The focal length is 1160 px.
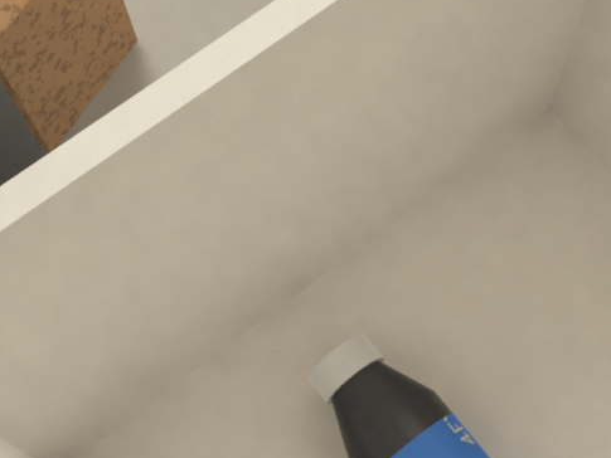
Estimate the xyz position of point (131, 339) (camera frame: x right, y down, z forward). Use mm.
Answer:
(-64, 41, 427)

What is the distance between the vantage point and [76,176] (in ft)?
1.004

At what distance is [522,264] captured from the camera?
519 mm

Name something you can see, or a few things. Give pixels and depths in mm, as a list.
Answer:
- box [35, 24]: 481 mm

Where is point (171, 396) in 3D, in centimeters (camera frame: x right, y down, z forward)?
(-5.8, 7.3, 50.5)

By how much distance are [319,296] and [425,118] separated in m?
0.110

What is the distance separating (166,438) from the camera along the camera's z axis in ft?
1.637

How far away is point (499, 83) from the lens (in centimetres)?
47.0

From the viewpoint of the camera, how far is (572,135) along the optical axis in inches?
21.29

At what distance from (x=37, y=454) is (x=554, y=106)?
0.914 feet

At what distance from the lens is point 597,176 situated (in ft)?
1.748

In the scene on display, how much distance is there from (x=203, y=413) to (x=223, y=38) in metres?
0.227

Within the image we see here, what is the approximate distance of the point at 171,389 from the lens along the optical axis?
50.7 cm

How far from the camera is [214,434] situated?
0.499 m
